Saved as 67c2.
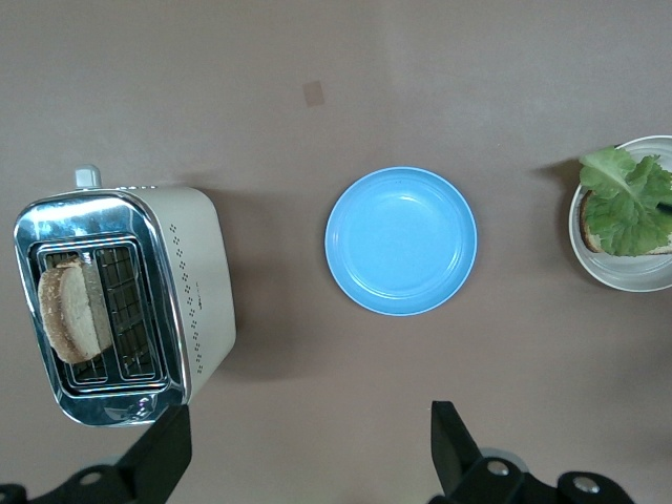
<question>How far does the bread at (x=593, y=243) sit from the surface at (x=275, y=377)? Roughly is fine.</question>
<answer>About 480 mm.</answer>
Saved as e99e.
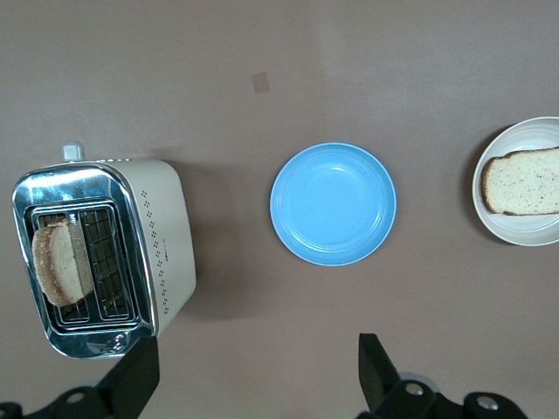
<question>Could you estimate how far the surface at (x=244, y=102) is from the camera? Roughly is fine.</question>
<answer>About 540 mm.</answer>
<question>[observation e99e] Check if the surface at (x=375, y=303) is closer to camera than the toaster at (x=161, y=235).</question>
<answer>No.</answer>
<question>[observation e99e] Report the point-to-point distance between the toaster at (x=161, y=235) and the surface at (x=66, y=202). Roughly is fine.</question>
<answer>About 115 mm.</answer>
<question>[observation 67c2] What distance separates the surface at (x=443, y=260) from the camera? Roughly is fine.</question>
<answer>About 551 mm.</answer>
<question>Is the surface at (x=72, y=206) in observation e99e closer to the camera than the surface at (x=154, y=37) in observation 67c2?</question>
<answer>Yes.</answer>
